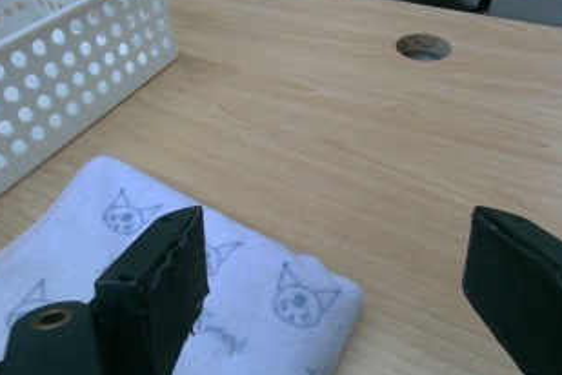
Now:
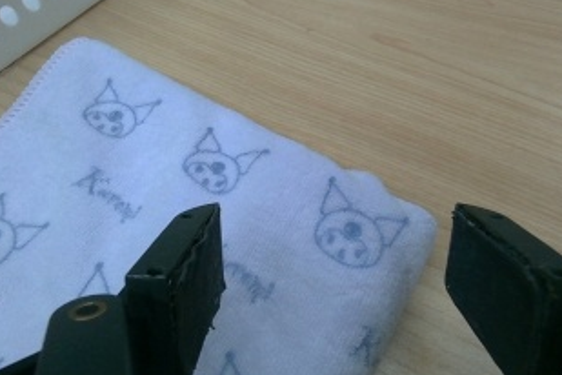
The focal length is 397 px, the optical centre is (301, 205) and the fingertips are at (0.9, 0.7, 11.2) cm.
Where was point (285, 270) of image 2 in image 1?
[253, 331]
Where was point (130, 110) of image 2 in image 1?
[137, 212]
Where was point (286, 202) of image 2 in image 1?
[253, 282]
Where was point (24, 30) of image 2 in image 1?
[48, 141]
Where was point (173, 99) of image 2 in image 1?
[170, 203]
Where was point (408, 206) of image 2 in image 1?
[341, 280]
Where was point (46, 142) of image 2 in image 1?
[75, 239]
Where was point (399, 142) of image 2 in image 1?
[341, 227]
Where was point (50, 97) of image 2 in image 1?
[77, 204]
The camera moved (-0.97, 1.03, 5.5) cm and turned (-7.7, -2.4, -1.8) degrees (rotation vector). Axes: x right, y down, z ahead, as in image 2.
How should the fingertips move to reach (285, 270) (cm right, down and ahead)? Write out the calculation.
Same point in image 1: (253, 331)
Lens distortion: small
Corrected for the turn = (253, 331) rotated by (7.7, 2.4, 1.8) degrees = (268, 273)
Parallax in x = 268 − 285 = -17 px
Pixels from centre = 268 − 301 = -33 px
Depth = (focal length × move right − pixels from centre × move ahead) / parallax = (397 × (-0.97) − (-33) × 5.5) / (-17) = (-385.09 − (-181.5)) / (-17) = -203.59 / (-17) = 12.0 cm
Right of the camera = (x − centre x) × depth / focal length = (285 − 301) × 12.0 / 397 = -0.5 cm
Down from the camera = (y − centre y) × depth / focal length = (270 − 205) × 12.0 / 397 = 2.0 cm
Offset = (right, down, depth) − fingertips = (-0.5, 2.0, 12.0) − (0.9, 0.7, 11.2) = (-1.4, 1.3, 0.8) cm
Would closing now pinch that exact spot? maybe
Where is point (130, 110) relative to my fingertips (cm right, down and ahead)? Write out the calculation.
Same point in image 1: (137, 212)
Lens distortion: small
Corrected for the turn = (137, 212) rotated by (7.7, 2.4, 1.8) degrees = (156, 154)
Parallax in y = 154 − 110 = 44 px
Pixels from centre = 154 − 205 = -51 px
Depth = (focal length × move down − pixels from centre × move ahead) / parallax = (397 × 1.03 − (-51) × 5.5) / 44 = (408.91 − (-280.5)) / 44 = 689.41 / 44 = 15.7 cm
Right of the camera = (x − centre x) × depth / focal length = (130 − 301) × 15.7 / 397 = -6.8 cm
Down from the camera = (y − centre y) × depth / focal length = (110 − 205) × 15.7 / 397 = -3.8 cm
Offset = (right, down, depth) − fingertips = (-6.8, -3.8, 15.7) − (0.9, 0.7, 11.2) = (-7.7, -4.5, 4.5) cm
Would closing now pinch that exact spot? no
